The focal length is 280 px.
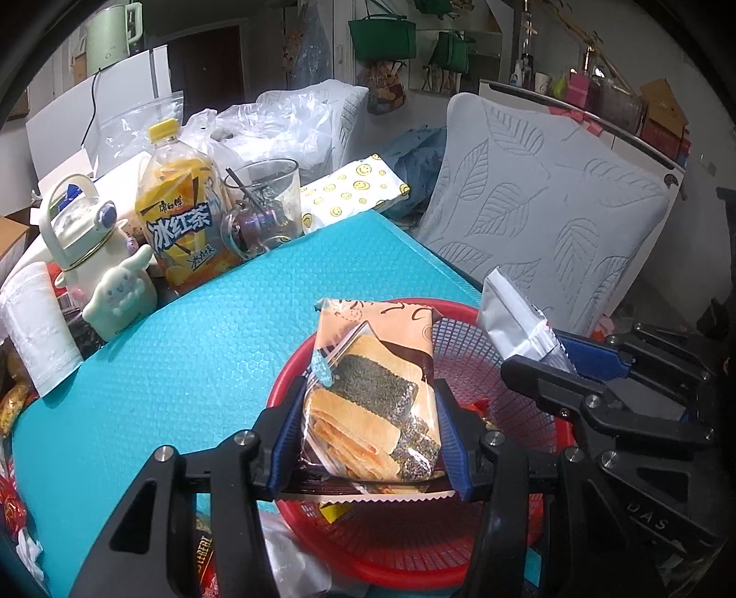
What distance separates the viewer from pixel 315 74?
4.619 ft

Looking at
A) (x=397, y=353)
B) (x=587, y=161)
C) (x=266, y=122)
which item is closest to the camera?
(x=397, y=353)

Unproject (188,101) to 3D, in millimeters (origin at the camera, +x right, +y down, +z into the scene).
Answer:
(-2105, -2487, 2130)

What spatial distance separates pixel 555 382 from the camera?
0.096 m

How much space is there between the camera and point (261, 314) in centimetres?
24.3

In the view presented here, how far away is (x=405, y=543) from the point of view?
11.3cm

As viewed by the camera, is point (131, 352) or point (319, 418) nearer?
point (319, 418)

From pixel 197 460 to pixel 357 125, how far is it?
1.667 ft

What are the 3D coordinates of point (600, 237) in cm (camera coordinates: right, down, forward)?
(38.6, -12.4, 33.8)

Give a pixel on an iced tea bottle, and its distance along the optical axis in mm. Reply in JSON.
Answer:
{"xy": [184, 230], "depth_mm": 230}

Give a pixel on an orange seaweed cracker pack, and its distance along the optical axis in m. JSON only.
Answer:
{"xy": [372, 391], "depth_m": 0.108}

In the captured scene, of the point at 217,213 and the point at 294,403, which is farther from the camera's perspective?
the point at 217,213

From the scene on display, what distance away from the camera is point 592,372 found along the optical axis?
0.375ft

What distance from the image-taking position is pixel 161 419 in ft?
0.571

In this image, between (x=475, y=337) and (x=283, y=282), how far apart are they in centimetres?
18.2

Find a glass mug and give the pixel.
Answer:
(261, 207)

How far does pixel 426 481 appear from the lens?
0.091 metres

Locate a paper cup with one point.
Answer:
(36, 331)

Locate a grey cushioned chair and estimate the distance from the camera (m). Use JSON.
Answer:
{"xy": [552, 230], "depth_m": 0.397}

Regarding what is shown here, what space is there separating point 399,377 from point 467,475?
0.051 meters

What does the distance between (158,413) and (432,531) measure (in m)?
0.221

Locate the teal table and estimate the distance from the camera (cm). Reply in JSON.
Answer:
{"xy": [192, 349], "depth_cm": 21.5}

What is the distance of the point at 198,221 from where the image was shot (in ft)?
0.759
